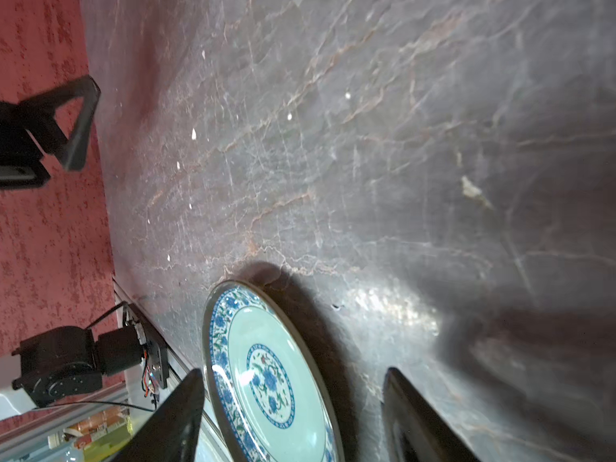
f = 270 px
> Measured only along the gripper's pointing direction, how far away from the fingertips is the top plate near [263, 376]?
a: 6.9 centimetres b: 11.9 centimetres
a
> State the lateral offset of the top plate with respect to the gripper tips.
2.0 centimetres left
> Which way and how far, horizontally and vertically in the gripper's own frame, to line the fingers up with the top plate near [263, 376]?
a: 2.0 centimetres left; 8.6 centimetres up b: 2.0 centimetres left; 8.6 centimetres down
b
